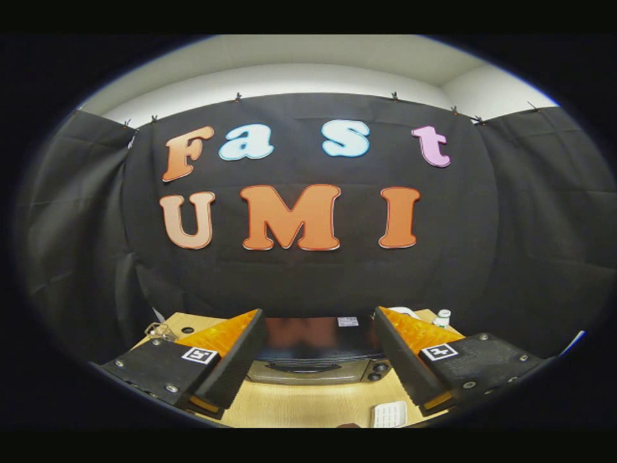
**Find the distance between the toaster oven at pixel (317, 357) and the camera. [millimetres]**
The distance from the camera to the toaster oven at pixel (317, 357) is 408 mm.

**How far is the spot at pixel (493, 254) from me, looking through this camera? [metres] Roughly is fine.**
The depth of the spot at pixel (493, 254) is 0.82 m.

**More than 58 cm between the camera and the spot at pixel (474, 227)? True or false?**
True.

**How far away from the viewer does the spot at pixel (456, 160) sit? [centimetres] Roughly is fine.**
The depth of the spot at pixel (456, 160) is 78 cm.

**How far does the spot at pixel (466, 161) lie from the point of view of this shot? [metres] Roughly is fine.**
Seen from the camera, the spot at pixel (466, 161) lies at a depth of 0.78 m.

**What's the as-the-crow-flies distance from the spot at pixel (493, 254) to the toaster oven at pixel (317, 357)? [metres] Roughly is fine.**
The distance separating the spot at pixel (493, 254) and the toaster oven at pixel (317, 357) is roughly 1.11 m.

